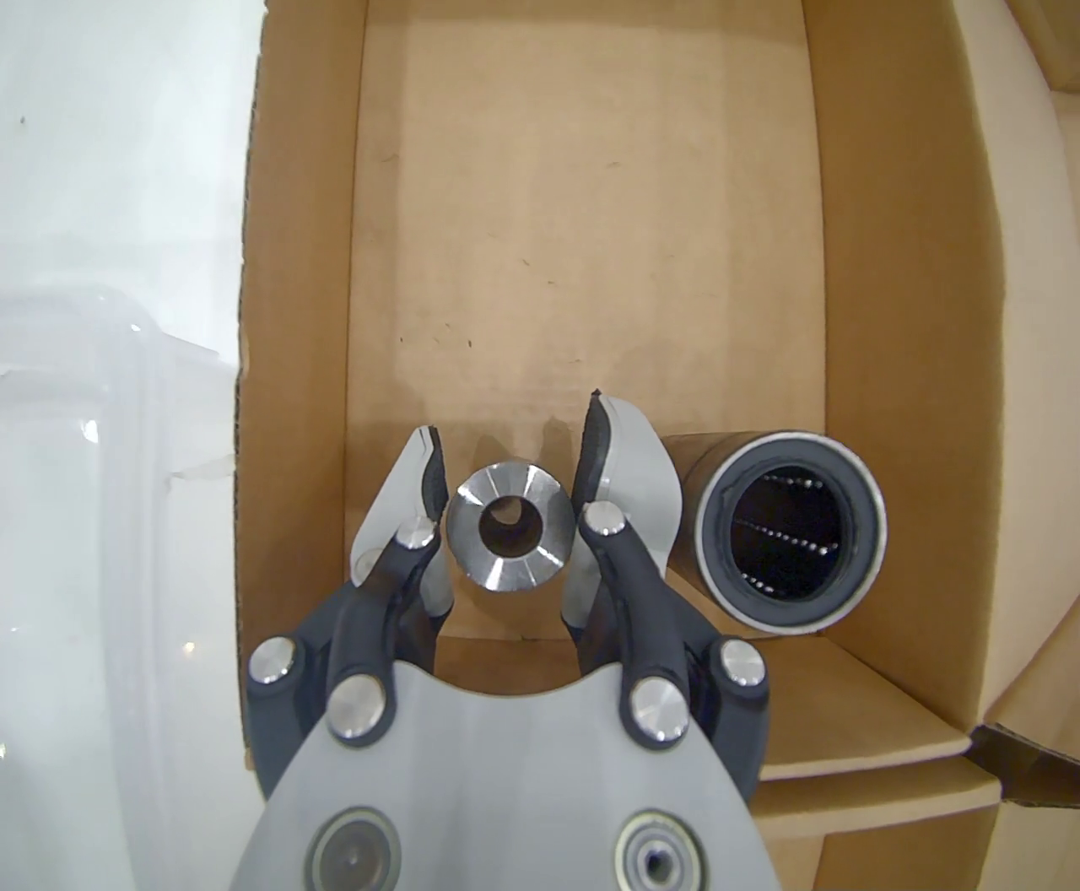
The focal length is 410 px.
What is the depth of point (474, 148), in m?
0.166
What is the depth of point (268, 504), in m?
0.113
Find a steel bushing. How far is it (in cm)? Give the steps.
Location: (540, 498)
Opposite edges: (478, 471), (542, 584)
Size in pixels = sqrt((542 - 478)**2 + (584 - 471)**2) = 130 px
Real size ~ 3.7 cm
Distance from the camera = focal length * real size / size in pixels = 410 * 3.7 / 130 = 11.7 cm
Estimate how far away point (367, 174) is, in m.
0.166
